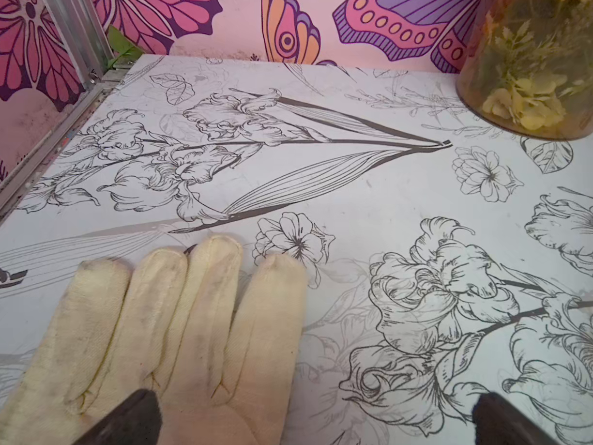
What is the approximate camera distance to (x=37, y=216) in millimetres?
246

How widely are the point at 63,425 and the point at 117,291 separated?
0.064 m

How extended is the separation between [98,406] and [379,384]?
13.5 centimetres

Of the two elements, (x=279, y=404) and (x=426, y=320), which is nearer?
(x=279, y=404)

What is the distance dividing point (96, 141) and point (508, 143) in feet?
1.218

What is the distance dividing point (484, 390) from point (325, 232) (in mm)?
126

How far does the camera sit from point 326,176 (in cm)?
26.5

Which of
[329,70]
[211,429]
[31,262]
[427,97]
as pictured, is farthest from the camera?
[329,70]

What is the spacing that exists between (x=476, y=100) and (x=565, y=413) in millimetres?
263

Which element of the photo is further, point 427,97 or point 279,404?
point 427,97

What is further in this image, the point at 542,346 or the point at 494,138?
the point at 494,138

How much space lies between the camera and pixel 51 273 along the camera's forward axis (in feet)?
0.707

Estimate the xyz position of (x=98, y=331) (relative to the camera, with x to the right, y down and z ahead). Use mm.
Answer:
(-104, 54, 180)

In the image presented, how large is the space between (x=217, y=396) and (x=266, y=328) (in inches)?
1.47

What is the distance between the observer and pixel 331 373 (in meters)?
0.169

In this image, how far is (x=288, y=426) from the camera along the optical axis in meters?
0.155

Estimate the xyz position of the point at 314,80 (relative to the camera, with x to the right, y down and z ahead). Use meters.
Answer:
(0.022, -0.148, 0.365)

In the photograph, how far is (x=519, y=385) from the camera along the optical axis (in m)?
0.162

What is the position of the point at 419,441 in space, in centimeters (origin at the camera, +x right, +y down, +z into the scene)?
(5.8, 9.7, 14.8)

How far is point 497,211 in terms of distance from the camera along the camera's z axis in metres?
0.237

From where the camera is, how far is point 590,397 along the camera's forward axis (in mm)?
157

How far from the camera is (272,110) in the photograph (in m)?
0.328

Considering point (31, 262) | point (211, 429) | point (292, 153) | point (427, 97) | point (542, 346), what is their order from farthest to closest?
point (427, 97)
point (292, 153)
point (31, 262)
point (542, 346)
point (211, 429)
